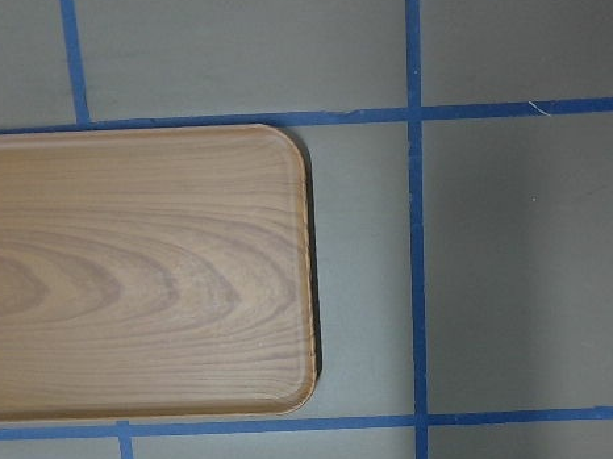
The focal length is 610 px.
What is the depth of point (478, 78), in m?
0.44
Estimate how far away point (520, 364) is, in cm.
48.4
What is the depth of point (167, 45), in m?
0.44
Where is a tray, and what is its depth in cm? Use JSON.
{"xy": [128, 268], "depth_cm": 47.0}
